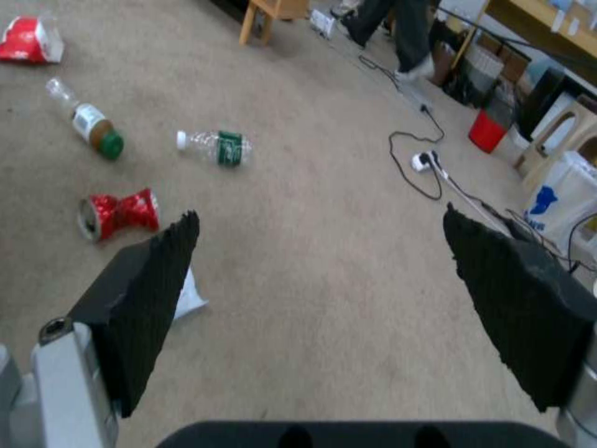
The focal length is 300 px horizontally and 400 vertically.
What's the depth to the spot at column 295, row 46?
Around 164 cm.
Please report how much more distance separates the camera from the spot at column 319, row 183 than from the spot at column 32, row 332.
The spot at column 319, row 183 is 52 cm farther back.
Is the spot at column 199, row 257 further away from the camera than the spot at column 449, row 103? Return a boolean.
False
Is the spot at column 217, row 78 at a shallower depth than the spot at column 92, row 251? Return a boolean.
False
